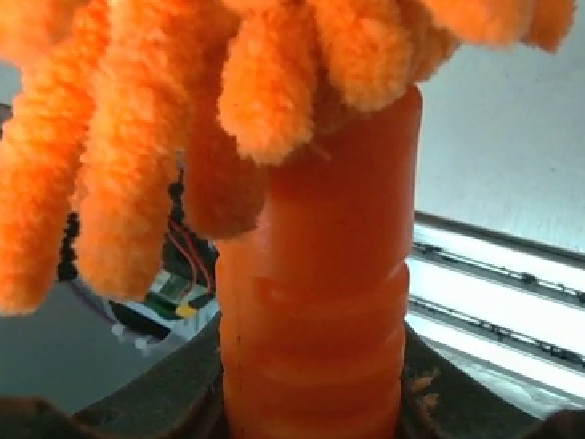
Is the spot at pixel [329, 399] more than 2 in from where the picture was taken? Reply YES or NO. YES.
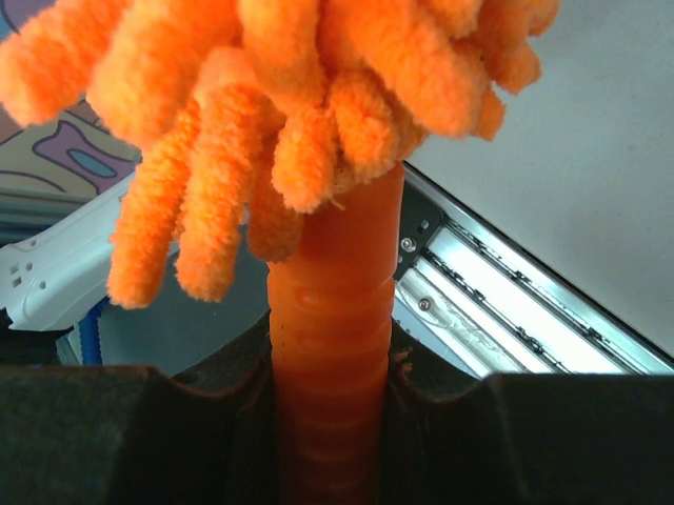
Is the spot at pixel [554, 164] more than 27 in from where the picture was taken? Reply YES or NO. NO.
